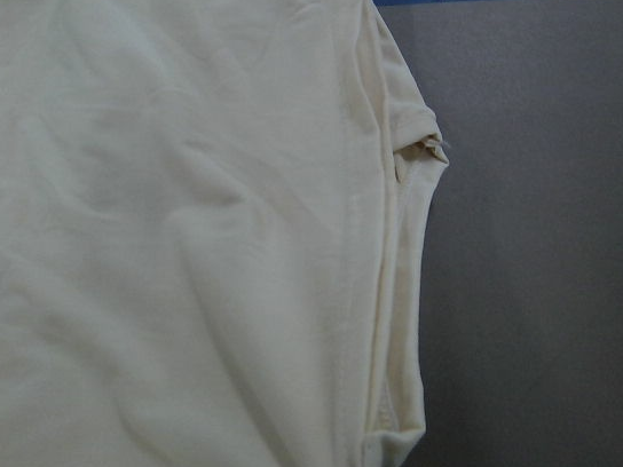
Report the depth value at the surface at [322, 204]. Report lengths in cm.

27.6 centimeters

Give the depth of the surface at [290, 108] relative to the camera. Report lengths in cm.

30.0 centimeters

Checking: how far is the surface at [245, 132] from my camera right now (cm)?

29.7 centimeters

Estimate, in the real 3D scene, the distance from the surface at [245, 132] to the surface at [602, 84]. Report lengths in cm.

20.7 centimeters

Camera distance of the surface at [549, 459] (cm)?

24.6 centimeters

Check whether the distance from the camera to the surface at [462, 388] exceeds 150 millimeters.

yes

